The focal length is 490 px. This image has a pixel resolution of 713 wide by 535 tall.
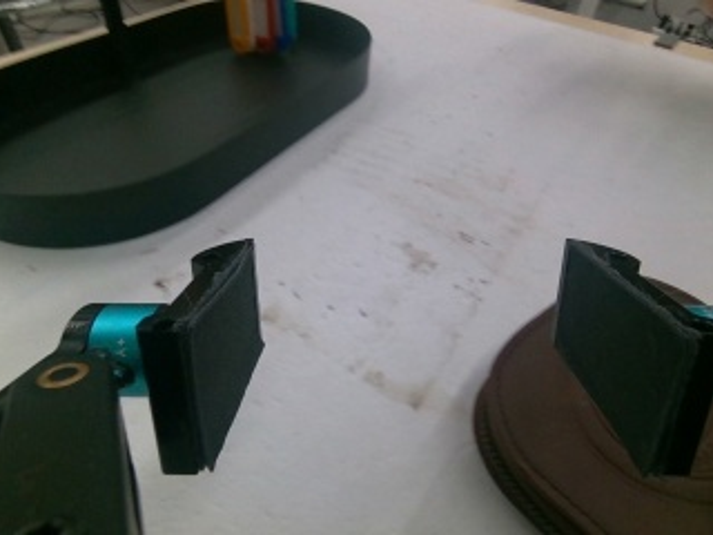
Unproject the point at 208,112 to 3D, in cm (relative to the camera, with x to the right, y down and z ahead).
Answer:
(-9.7, -10.1, 31.8)

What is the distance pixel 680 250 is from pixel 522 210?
0.083 m

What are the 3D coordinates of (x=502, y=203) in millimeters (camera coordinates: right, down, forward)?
(81, -35, 267)

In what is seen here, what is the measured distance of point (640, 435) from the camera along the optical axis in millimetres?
78

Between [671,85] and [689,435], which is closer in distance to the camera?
[689,435]

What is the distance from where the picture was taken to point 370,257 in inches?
9.07

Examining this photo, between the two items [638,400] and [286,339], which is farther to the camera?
[286,339]

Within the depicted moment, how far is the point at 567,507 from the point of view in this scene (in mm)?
145

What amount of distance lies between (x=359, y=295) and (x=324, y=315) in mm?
19

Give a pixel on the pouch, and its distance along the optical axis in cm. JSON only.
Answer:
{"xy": [562, 444], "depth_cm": 16.1}

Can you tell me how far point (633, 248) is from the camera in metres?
0.247

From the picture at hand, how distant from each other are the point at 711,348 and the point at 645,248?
0.207 meters

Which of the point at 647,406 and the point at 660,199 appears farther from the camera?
the point at 660,199

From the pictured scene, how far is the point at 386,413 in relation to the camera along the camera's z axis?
17.4 centimetres

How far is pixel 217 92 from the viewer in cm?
33.9

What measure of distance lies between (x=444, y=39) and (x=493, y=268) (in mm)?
300

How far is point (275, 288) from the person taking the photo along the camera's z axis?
8.40 inches

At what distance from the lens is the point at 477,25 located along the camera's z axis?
474 millimetres
